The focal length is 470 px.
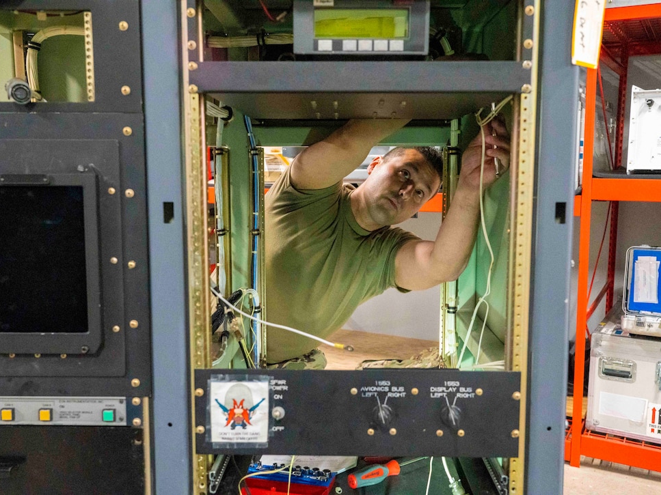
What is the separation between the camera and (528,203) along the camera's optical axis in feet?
2.54

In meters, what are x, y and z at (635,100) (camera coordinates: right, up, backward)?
(1.21, 0.59, -1.87)

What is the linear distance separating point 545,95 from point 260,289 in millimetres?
845

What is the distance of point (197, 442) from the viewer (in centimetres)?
80

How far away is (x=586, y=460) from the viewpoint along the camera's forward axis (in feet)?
6.85

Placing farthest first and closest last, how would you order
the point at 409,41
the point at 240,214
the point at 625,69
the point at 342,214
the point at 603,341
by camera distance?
the point at 625,69
the point at 603,341
the point at 342,214
the point at 240,214
the point at 409,41

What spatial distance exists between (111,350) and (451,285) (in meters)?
0.89

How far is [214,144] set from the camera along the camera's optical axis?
43.0 inches

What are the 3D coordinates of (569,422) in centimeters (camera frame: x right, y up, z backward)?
(110, -81, -216)

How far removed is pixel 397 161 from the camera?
5.21ft

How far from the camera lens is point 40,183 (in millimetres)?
749

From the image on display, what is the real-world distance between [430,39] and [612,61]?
184 centimetres

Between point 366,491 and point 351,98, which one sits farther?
point 366,491

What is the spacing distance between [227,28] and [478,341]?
954 mm

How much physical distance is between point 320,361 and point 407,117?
2.86 feet

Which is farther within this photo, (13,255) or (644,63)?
(644,63)

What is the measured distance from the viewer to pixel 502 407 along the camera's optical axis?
78 cm

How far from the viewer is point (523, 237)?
783 mm

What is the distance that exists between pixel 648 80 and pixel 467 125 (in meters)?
2.09

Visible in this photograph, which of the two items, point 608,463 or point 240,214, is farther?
point 608,463

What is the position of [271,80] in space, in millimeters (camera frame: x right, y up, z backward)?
(-96, 272, -758)

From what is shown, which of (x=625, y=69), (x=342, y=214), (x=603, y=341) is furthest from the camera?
(x=625, y=69)

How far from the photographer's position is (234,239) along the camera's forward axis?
1210 mm
